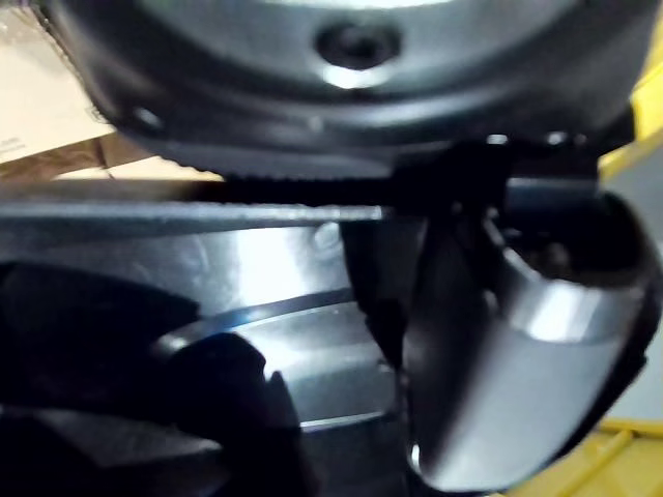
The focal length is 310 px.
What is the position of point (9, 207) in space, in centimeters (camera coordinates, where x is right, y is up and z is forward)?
(-7.1, 1.3, 6.4)

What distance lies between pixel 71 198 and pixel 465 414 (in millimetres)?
89

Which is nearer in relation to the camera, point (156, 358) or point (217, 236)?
point (217, 236)

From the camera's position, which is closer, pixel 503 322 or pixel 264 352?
pixel 503 322

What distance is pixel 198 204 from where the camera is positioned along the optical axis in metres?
0.062

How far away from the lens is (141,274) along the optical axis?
8.9cm

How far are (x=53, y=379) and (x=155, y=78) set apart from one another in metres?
0.121

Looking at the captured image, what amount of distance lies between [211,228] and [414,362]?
2.45 inches

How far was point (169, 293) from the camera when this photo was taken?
93 mm

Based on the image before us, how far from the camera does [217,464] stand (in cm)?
13.2

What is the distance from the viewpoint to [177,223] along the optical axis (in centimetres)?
8.2

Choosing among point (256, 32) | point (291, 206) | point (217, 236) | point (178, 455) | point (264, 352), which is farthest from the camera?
point (178, 455)

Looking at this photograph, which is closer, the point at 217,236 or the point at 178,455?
the point at 217,236

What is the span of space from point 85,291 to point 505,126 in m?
0.114

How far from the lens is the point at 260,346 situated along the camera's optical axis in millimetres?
105

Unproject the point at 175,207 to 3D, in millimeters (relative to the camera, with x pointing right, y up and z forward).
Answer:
(-34, 12, 62)

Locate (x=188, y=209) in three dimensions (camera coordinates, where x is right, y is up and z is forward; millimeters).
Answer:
(-32, 12, 63)

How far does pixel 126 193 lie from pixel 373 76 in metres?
0.055

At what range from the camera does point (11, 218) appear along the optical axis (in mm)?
71

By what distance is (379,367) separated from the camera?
109mm

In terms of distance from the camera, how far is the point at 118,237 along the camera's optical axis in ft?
0.274

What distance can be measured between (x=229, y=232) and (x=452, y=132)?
62mm

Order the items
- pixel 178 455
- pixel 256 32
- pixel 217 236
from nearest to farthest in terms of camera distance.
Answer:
pixel 256 32
pixel 217 236
pixel 178 455
